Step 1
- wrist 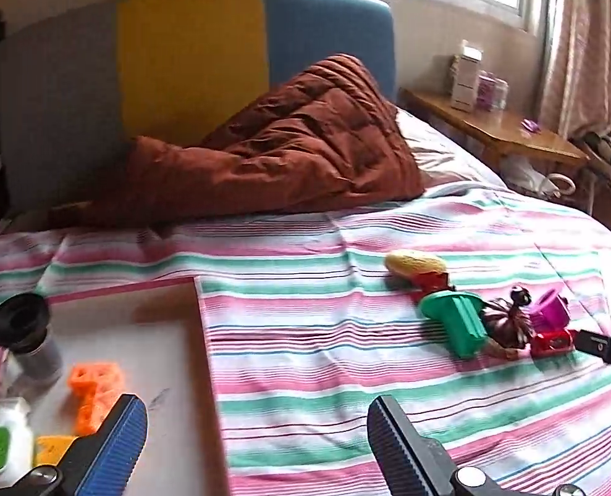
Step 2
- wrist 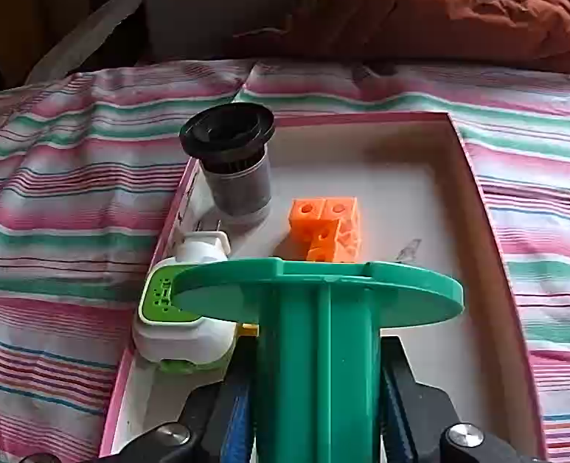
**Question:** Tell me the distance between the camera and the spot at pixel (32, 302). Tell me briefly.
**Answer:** The spot at pixel (32, 302) sits 0.29 m from the camera.

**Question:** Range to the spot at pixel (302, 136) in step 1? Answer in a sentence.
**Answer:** The range from the camera to the spot at pixel (302, 136) in step 1 is 0.57 m.

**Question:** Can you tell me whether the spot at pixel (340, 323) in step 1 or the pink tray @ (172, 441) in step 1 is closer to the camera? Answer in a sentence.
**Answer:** Between the spot at pixel (340, 323) in step 1 and the pink tray @ (172, 441) in step 1, the one closer to the camera is the pink tray @ (172, 441) in step 1.

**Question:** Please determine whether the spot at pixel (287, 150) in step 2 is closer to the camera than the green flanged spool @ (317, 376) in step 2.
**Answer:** No.

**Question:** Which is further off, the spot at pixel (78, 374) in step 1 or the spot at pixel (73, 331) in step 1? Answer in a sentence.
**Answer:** As for the spot at pixel (78, 374) in step 1 and the spot at pixel (73, 331) in step 1, the farther away is the spot at pixel (73, 331) in step 1.

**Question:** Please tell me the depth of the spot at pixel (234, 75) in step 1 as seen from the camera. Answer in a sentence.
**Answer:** The distance between the lens and the spot at pixel (234, 75) in step 1 is 0.89 m.

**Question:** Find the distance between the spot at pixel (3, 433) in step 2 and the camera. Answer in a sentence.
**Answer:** The distance between the lens and the spot at pixel (3, 433) in step 2 is 0.22 m.

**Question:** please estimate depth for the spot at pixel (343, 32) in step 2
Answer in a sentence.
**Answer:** Relative to the camera, the spot at pixel (343, 32) in step 2 sits at a depth of 0.41 m.

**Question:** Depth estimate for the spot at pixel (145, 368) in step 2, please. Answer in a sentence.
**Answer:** The spot at pixel (145, 368) in step 2 lies at roughly 0.22 m from the camera.

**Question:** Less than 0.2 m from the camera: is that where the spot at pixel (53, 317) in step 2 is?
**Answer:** No.

